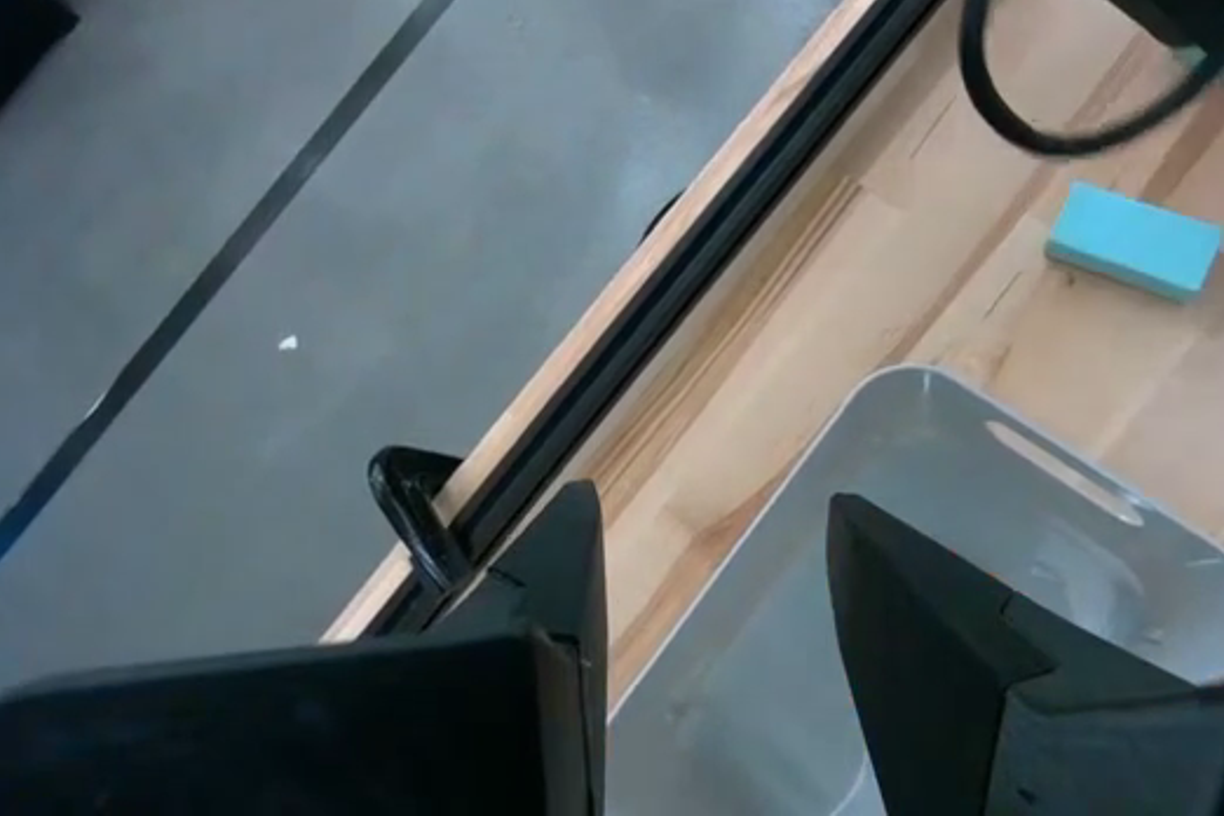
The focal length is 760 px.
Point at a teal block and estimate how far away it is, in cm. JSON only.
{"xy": [1119, 238], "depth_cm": 31.1}
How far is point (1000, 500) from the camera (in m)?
0.312
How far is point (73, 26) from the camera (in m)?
2.031
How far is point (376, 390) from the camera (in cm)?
150.2
